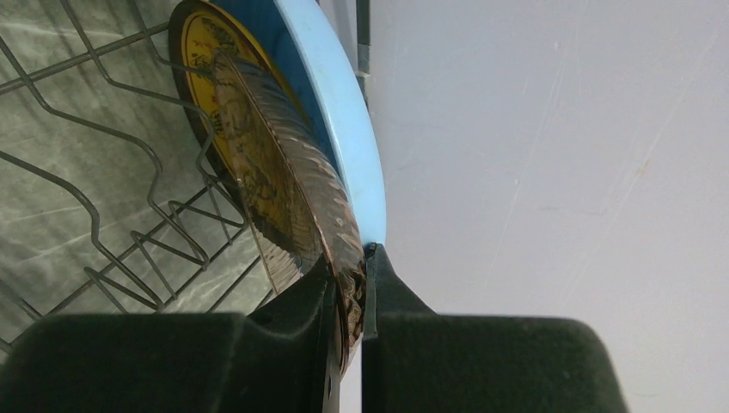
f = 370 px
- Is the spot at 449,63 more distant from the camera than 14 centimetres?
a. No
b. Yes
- b
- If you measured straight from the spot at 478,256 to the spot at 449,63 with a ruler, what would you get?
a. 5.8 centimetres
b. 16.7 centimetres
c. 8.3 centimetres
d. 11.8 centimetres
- b
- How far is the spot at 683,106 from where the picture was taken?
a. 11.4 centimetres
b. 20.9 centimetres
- b
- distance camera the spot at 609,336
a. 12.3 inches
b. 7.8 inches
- a
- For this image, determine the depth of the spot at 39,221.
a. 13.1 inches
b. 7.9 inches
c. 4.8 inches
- b
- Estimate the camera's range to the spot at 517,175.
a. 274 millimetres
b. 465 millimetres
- a
